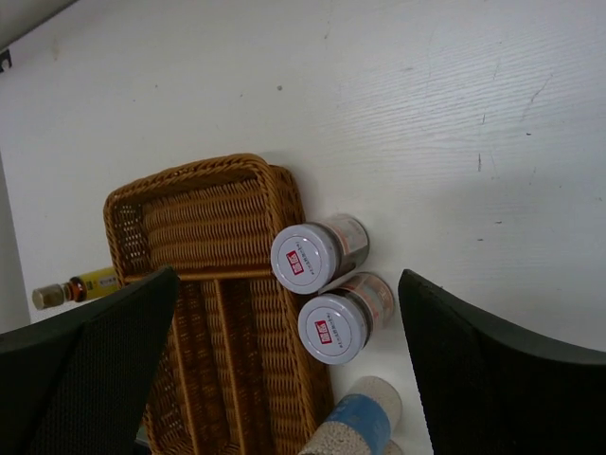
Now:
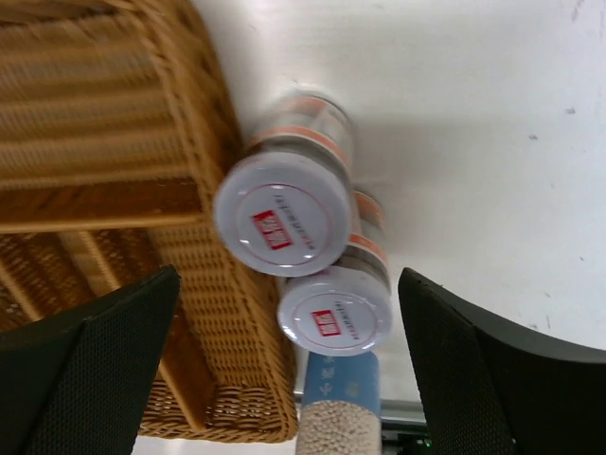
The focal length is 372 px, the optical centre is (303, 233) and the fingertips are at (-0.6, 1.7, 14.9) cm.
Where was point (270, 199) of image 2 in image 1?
[294, 244]
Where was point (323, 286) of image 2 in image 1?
[320, 301]
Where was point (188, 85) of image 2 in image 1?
[274, 200]
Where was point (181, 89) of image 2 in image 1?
[271, 202]
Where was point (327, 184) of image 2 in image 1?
[319, 236]
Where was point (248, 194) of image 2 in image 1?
[284, 241]
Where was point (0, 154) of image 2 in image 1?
[194, 247]
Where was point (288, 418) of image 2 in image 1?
out of view
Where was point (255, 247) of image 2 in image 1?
[286, 273]
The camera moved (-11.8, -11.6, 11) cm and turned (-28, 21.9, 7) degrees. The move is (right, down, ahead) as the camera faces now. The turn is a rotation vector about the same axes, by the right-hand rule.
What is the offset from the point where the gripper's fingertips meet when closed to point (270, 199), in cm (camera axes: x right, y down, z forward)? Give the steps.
In image 1: (294, 244)
Lens distortion: small
With the camera's turn undone = (294, 244) rotated by (28, -21.9, -7) degrees = (118, 50)
Disparity in x = 118 − 270 = -152 px
Pixels from centre = 118 − 303 = -185 px
Depth = (focal length × move right − pixels from centre × move ahead) ÷ disparity = (372 × (-11.8) − (-185) × 11) ÷ (-152) = (-4389.6 − (-2035)) ÷ (-152) = -2354.6 ÷ (-152) = 15.5 cm
Right of the camera = (x − centre x) × depth ÷ focal length = (270 − 303) × 15.5 ÷ 372 = -1.4 cm
Down from the camera = (y − centre y) × depth ÷ focal length = (199 − 233) × 15.5 ÷ 372 = -1.4 cm
From the fingertips = (right, down, depth) − fingertips = (-1.4, -1.4, 15.5) − (-0.6, 1.7, 14.9) = (-0.8, -3.1, 0.6) cm
Between the fingers? no
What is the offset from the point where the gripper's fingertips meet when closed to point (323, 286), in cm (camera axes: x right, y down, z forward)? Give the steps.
In image 1: (320, 301)
Lens distortion: small
With the camera's turn undone = (320, 301) rotated by (28, -21.9, -7) degrees = (165, 118)
Disparity in y = 118 − 286 = -168 px
Pixels from centre = 118 − 233 = -115 px
Depth = (focal length × move down − pixels from centre × move ahead) ÷ disparity = (372 × (-11.6) − (-115) × 11) ÷ (-168) = (-4315.2 − (-1265)) ÷ (-168) = -3050.2 ÷ (-168) = 18.2 cm
Right of the camera = (x − centre x) × depth ÷ focal length = (323 − 303) × 18.2 ÷ 372 = 1.0 cm
Down from the camera = (y − centre y) × depth ÷ focal length = (286 − 233) × 18.2 ÷ 372 = 2.6 cm
From the fingertips = (right, down, depth) − fingertips = (1.0, 2.6, 18.2) − (-0.6, 1.7, 14.9) = (1.6, 0.9, 3.3) cm
Between the fingers? no
